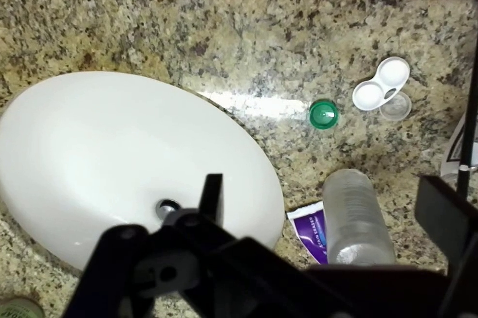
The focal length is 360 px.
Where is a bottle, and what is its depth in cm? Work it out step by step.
Position in the image: (355, 216)
Opposite edges: (325, 220), (382, 215)
Span in pixels = √((382 − 325)² + (220 − 215)²) = 57 px
Physical span ≈ 5.3 cm
Distance from the camera = focal length × physical span ÷ span in pixels = 360 × 5.3 ÷ 57 = 33.5 cm
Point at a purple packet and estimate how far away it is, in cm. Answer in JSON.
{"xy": [311, 230], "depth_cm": 43.0}
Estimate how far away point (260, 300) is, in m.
0.081
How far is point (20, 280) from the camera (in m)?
0.578
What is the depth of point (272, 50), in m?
0.373
